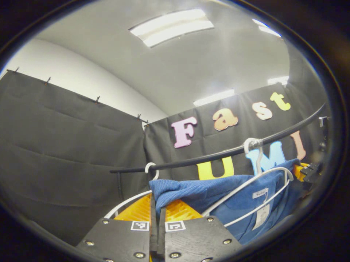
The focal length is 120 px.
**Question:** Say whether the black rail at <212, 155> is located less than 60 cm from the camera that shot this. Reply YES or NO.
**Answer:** YES

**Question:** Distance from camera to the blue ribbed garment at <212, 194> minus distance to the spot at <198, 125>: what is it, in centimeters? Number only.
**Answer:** -102.5

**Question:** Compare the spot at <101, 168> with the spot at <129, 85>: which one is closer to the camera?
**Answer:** spot at <101, 168>

